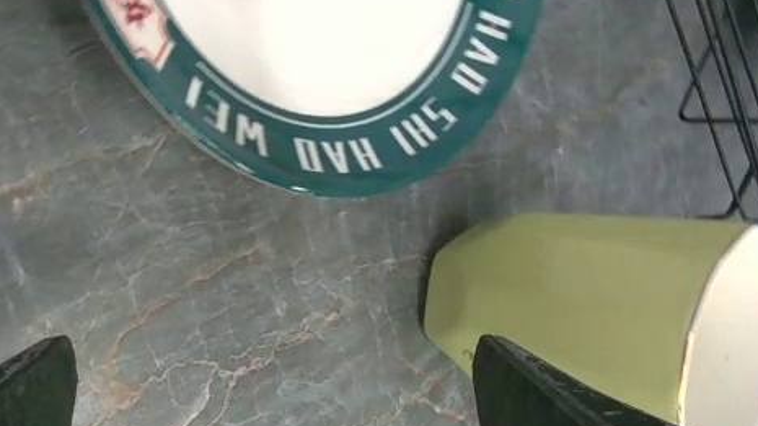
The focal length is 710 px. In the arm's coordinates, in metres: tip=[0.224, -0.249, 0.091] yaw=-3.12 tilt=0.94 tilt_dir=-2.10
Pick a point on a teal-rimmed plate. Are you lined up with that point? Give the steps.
Teal-rimmed plate: pixel (313, 4)
Going straight down, the gripper lands at: (120, 302)
Offset right in the image ≈ 0.067 m
Offset up in the image ≈ 0.095 m
Image right, in the arm's axes = (cos(yaw), sin(yaw)) = (cos(-3.12), sin(-3.12)) = (-1.000, -0.022)
Image up, in the arm's axes = (-sin(yaw), cos(yaw)) = (0.022, -1.000)
Move = offset right · image right + offset up · image up = 0.067 · (-1.000, -0.022) + 0.095 · (0.022, -1.000) = (-0.065, -0.096) m
Goal = tip + move = (0.224, -0.249) + (-0.065, -0.096) = (0.159, -0.345) m
Length of the move = √((-0.065)² + (-0.096)²) = 0.116 m
Lined up (within 0.02 m)? 0.116 ≥ 0.02, so no
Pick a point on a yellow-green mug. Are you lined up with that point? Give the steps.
Yellow-green mug: pixel (644, 299)
Going straight down, the gripper lands at: (120, 302)
Offset right in the image ≈ 0.123 m
Offset up in the image ≈ 0.001 m
Image right, in the arm's axes = (cos(yaw), sin(yaw)) = (cos(-3.12), sin(-3.12)) = (-1.000, -0.022)
Image up, in the arm's axes = (-sin(yaw), cos(yaw)) = (0.022, -1.000)
Move = offset right · image right + offset up · image up = 0.123 · (-1.000, -0.022) + 0.001 · (0.022, -1.000) = (-0.123, -0.004) m
Goal = tip + move = (0.224, -0.249) + (-0.123, -0.004) = (0.101, -0.253) m
Length of the move = √((-0.123)² + (-0.004)²) = 0.123 m
Lined up (within 0.02 m)? 0.123 ≥ 0.02, so no
